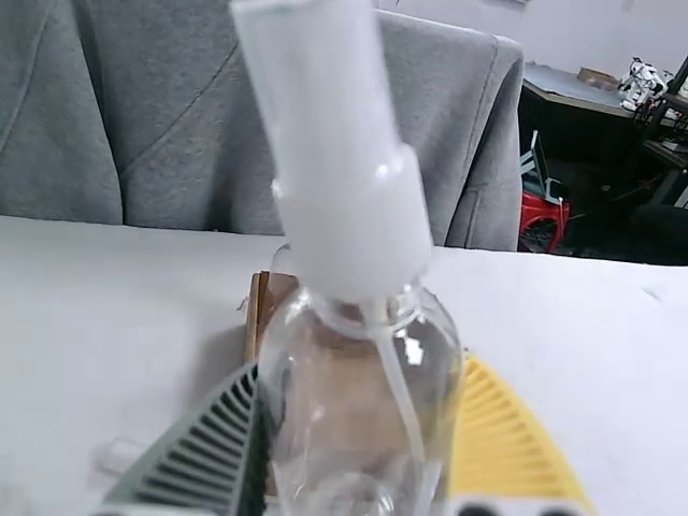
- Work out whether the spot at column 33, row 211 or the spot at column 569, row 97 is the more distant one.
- The more distant is the spot at column 569, row 97.
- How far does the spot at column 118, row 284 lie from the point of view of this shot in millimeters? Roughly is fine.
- 386 millimeters from the camera.
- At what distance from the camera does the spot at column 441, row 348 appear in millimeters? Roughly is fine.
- It's roughly 88 millimeters from the lens.
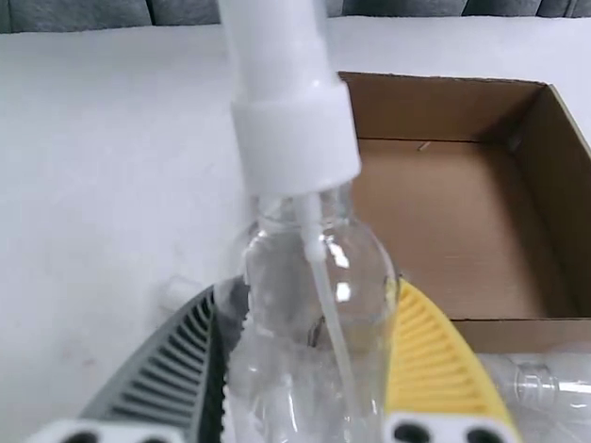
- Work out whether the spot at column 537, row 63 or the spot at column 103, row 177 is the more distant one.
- The more distant is the spot at column 537, row 63.
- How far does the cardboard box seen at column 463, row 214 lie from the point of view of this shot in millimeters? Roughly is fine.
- 272 millimeters from the camera.
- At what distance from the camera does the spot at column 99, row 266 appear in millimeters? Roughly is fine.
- It's roughly 240 millimeters from the lens.
